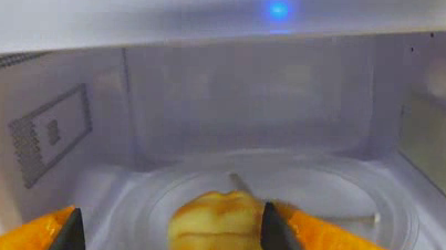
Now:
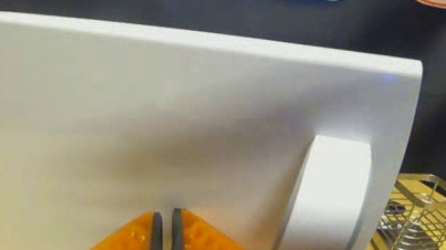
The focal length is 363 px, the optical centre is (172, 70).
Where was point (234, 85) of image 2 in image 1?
moved
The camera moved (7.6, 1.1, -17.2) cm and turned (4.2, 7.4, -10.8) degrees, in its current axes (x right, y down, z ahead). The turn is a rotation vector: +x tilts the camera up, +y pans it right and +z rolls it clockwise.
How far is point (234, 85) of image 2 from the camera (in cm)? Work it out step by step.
Same point in image 1: it moved, so can't triangulate
Depth: about 14.0 cm
